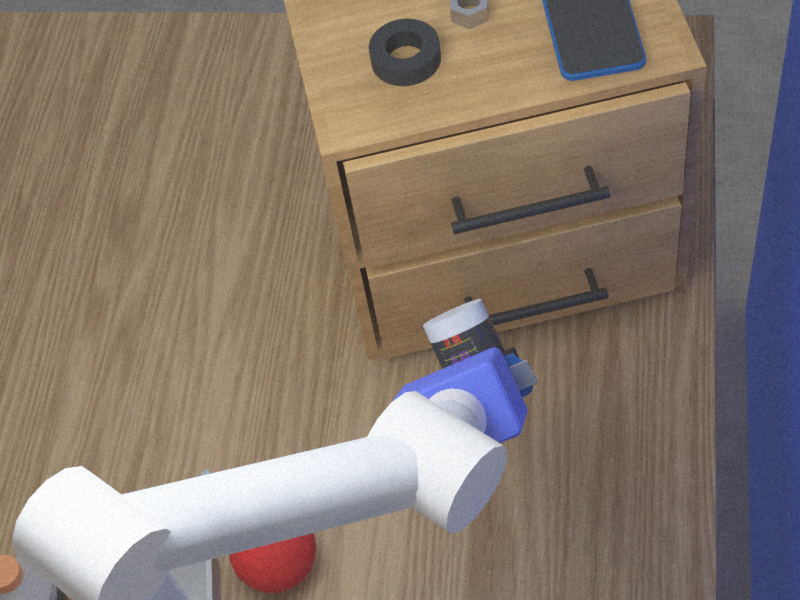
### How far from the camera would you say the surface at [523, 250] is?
4.6 feet

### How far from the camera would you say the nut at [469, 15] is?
4.3 feet

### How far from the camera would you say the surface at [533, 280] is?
4.8 feet

